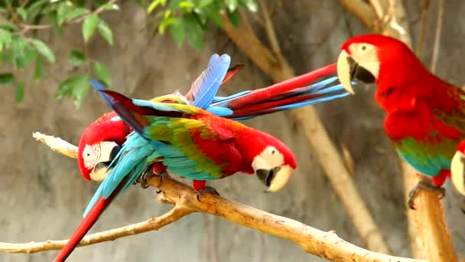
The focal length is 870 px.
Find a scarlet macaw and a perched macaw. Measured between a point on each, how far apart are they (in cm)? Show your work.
Scarlet macaw: at (409, 103), depth ≈ 161.5 cm
Perched macaw: at (217, 106), depth ≈ 200.9 cm
Gap in the image plane ≈ 36.5 cm
Depth gap = 200.9 - 161.5 = 39.4 cm
Straight-line distance = sqrt(gap in the image plane^2 + depth gap^2) = sqrt(36.5^2 + 39.4^2) = 53.7 cm
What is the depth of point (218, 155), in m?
1.821
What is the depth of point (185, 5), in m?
2.449
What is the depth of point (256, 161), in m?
1.824
